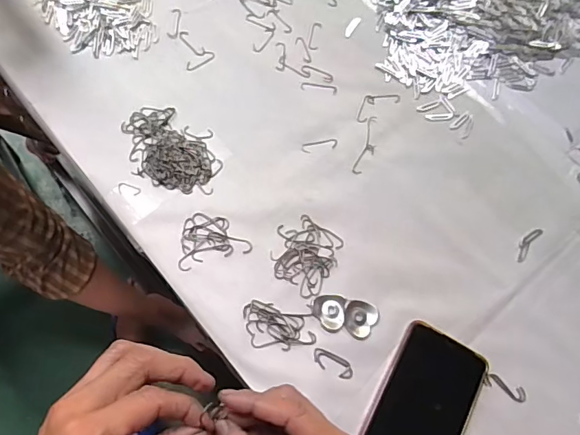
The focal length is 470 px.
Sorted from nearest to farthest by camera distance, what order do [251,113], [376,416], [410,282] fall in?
1. [376,416]
2. [410,282]
3. [251,113]

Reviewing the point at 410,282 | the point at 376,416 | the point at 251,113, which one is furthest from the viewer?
the point at 251,113

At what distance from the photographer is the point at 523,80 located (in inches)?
24.06

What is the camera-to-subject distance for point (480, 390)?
0.452m

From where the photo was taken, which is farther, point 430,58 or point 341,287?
point 430,58

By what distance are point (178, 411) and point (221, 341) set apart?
7.13 inches

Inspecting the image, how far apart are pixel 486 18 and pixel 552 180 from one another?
0.228 meters

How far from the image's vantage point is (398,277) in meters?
0.486

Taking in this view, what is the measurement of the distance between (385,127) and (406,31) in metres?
0.146

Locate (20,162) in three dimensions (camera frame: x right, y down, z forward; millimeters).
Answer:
(-779, -159, 1288)

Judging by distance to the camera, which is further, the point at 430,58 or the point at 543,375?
the point at 430,58

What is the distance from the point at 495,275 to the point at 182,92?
1.282 feet

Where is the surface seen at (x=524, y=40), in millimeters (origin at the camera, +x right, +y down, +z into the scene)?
(287, -220, 624)

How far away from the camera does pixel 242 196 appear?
0.498 m

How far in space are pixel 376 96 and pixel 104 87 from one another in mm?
317

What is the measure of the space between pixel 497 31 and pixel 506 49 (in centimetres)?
2.6

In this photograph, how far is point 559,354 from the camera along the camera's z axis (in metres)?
0.479

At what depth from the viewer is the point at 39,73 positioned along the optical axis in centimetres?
51.4

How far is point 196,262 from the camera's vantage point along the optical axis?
461 millimetres

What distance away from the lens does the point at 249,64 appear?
0.566m

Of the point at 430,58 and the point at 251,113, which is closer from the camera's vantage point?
the point at 251,113

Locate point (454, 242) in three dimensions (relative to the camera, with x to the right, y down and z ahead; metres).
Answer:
(0.169, 0.027, 0.515)

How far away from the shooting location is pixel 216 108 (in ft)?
1.763
